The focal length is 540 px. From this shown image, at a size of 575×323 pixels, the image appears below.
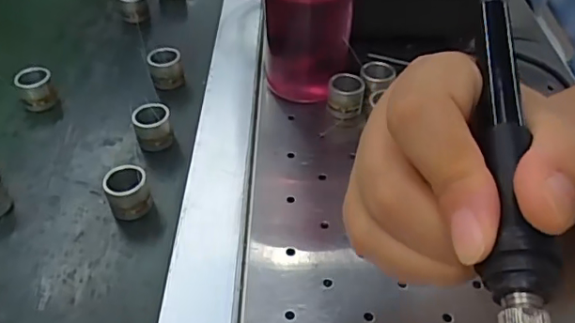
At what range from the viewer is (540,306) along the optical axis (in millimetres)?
150

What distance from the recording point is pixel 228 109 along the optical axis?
39.7 cm

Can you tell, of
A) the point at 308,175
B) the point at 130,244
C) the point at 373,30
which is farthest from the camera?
the point at 373,30

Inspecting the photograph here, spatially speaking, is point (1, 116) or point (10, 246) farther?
point (1, 116)

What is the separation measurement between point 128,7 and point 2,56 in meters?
0.12

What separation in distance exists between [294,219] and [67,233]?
133 mm

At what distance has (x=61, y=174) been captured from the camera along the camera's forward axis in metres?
0.35

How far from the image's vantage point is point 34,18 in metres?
0.51

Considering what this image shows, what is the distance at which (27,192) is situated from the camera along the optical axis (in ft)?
1.13

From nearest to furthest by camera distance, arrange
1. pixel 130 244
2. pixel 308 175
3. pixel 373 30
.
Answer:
pixel 130 244
pixel 308 175
pixel 373 30

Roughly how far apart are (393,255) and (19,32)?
44.8 cm

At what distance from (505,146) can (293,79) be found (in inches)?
10.57

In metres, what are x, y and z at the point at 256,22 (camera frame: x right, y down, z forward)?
(-0.029, -0.127, 0.497)

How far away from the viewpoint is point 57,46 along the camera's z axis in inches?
18.32

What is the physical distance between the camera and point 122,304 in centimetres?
28.8

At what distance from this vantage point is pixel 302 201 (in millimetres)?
329

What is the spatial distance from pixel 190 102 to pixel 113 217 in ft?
0.42

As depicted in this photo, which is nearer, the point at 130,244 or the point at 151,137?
the point at 130,244

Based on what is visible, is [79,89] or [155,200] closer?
[155,200]

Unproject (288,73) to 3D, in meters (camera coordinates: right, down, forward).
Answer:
(0.001, -0.068, 0.420)

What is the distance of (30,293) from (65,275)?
0.74 inches

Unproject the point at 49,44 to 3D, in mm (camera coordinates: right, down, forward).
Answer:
(-205, -101, 468)

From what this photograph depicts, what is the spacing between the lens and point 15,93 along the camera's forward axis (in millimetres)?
404
